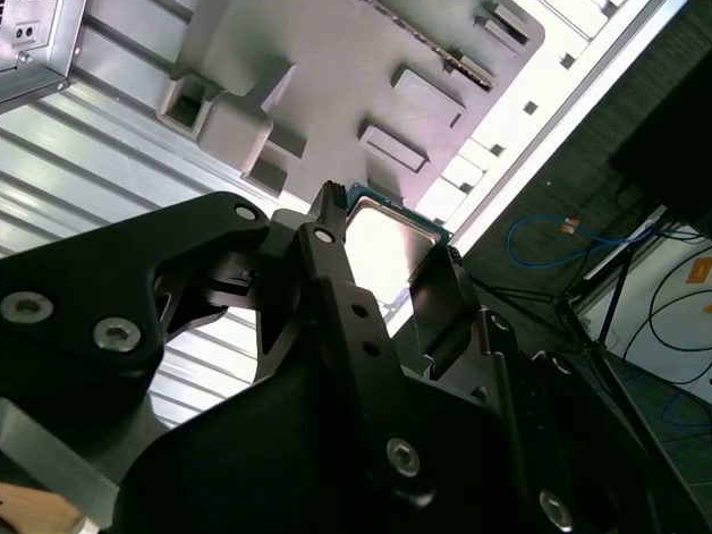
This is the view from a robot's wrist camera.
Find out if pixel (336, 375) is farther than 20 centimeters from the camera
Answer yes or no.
no
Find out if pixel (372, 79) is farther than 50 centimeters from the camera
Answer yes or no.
no
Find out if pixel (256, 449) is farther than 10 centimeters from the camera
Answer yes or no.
no
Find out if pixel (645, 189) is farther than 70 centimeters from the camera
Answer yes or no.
yes
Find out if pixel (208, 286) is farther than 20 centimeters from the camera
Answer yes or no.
no
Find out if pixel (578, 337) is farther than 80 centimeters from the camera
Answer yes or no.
yes
